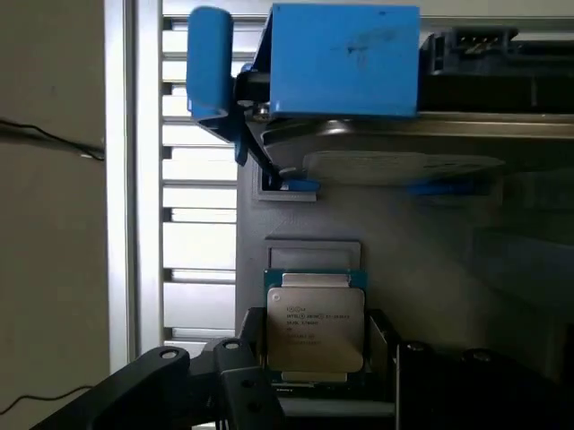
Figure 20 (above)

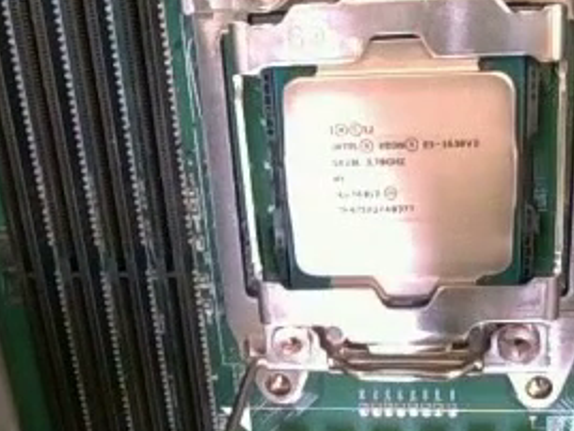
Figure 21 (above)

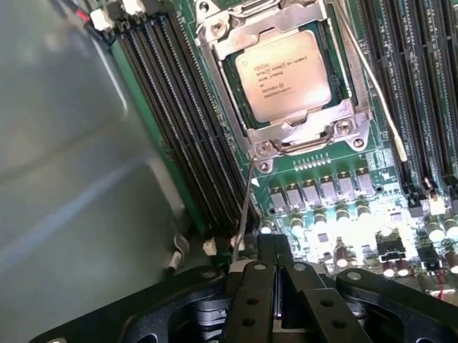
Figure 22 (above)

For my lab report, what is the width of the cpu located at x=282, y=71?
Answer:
A grasp on the cpu located at x=282, y=71 requires a jaw opening of about 1.7 in.
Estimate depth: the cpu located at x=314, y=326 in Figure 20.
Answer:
Along the camera's viewing axis, the cpu located at x=314, y=326 in Figure 20 is 5.4 in out.
